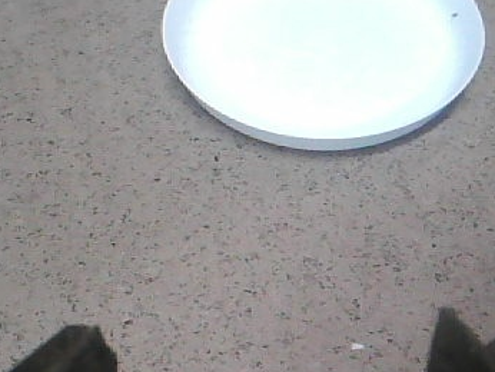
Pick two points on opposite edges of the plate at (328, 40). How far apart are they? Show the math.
Actual size ≈ 18.2 cm
Edges: (163, 40), (484, 40)
Size in the image = 484 - 163 = 321 px
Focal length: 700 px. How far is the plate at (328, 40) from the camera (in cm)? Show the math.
Depth = focal length * actual size / size in the image = 700 * 18.2 / 321 = 39.7 cm
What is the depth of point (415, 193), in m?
0.36
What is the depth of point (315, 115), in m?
0.38
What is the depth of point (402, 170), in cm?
36.6
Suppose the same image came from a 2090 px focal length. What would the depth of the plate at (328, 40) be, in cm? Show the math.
Depth = focal length * actual size / size in the image = 2090 * 18.2 / 321 = 118.5 cm
